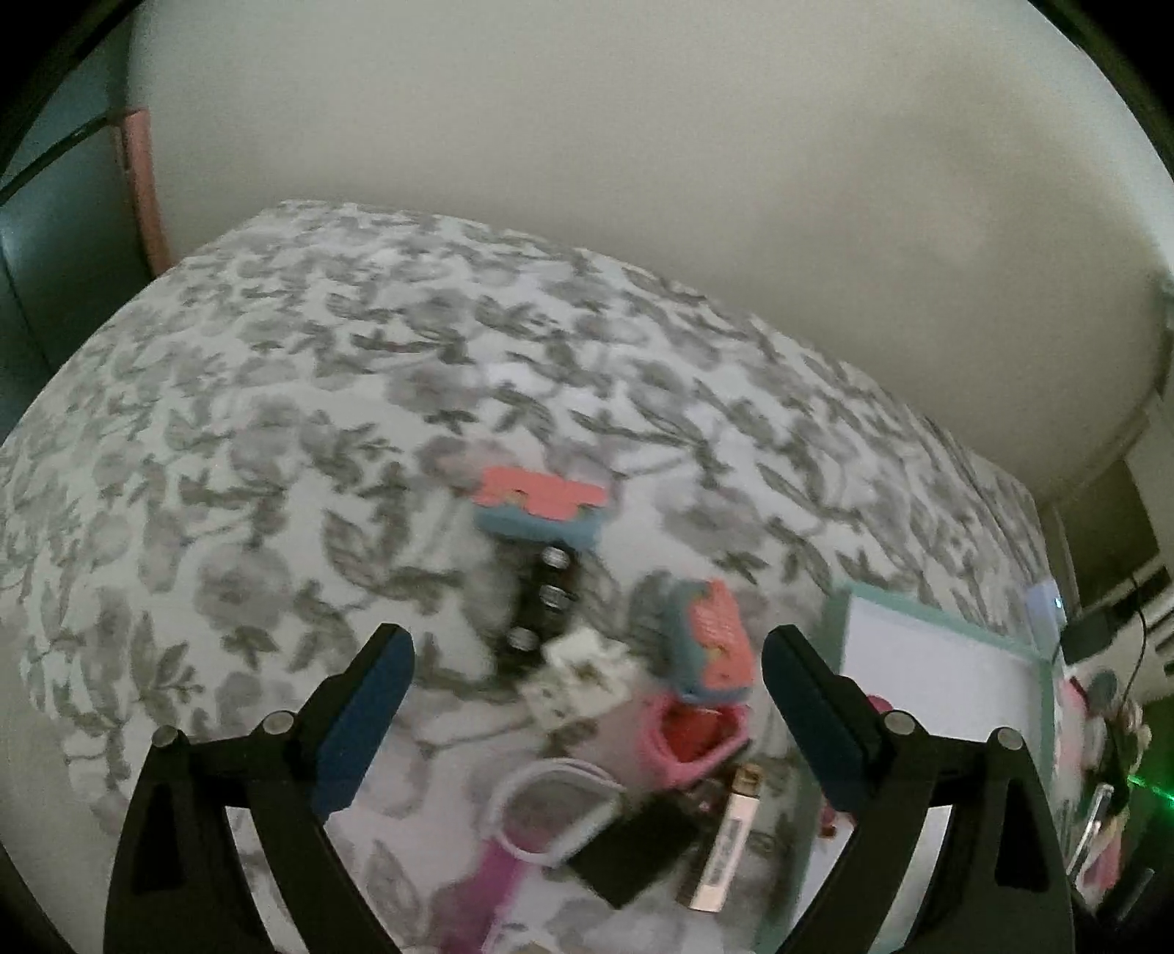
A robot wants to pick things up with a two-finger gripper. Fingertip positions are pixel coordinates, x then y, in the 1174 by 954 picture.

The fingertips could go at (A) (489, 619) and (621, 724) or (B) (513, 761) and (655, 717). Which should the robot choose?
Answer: A

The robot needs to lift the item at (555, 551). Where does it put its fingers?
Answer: [[474, 666], [599, 622]]

